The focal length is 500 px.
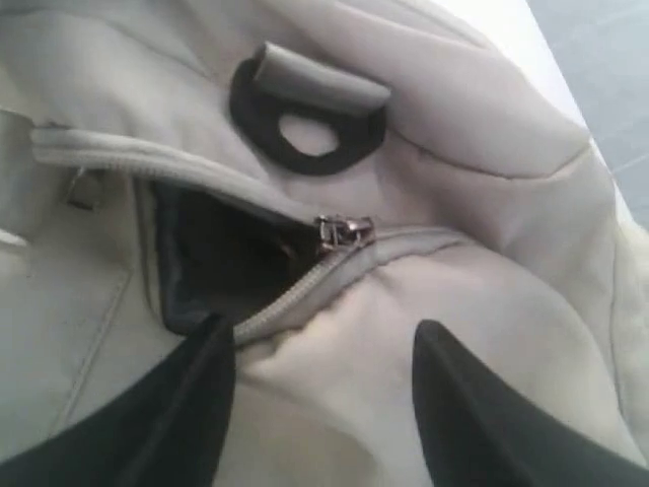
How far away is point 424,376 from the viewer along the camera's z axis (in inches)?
4.31

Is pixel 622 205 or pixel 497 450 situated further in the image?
pixel 622 205

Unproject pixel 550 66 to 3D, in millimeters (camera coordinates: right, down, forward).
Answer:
(220, -151, 488)

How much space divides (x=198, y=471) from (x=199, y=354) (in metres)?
0.02

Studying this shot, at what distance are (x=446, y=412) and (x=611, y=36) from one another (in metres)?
0.55

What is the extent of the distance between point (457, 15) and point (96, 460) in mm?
468

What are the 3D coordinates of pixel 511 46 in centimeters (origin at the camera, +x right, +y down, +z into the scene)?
(17.6, -16.4, 47.1)

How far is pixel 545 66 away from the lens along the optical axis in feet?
1.59

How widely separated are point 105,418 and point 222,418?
0.04 meters

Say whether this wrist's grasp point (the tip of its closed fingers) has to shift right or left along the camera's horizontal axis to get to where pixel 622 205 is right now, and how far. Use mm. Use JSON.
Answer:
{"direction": "right", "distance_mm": 273}

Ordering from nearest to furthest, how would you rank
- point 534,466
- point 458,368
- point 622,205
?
point 534,466
point 458,368
point 622,205

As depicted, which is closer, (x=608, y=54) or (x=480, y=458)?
(x=480, y=458)

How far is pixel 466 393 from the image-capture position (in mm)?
85

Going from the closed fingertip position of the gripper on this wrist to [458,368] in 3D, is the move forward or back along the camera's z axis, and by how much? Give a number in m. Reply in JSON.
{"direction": "back", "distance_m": 0.027}

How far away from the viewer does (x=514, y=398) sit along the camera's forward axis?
0.271ft

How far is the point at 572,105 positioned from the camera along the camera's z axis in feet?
1.58

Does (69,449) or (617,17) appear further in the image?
(617,17)

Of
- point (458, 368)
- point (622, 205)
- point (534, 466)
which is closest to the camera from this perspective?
point (534, 466)

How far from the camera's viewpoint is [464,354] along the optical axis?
3.82 inches

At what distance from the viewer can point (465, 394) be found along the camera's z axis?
85mm

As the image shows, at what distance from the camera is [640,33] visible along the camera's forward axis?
0.49 meters

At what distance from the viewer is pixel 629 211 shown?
47.5 cm

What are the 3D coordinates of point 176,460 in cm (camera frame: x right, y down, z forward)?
(-2.3, 3.7, 7.8)

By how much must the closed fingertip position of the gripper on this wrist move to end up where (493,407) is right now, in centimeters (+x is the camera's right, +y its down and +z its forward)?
(2.8, -0.2, -4.0)

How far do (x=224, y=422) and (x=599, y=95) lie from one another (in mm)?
553

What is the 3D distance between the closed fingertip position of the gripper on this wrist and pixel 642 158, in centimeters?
50.7
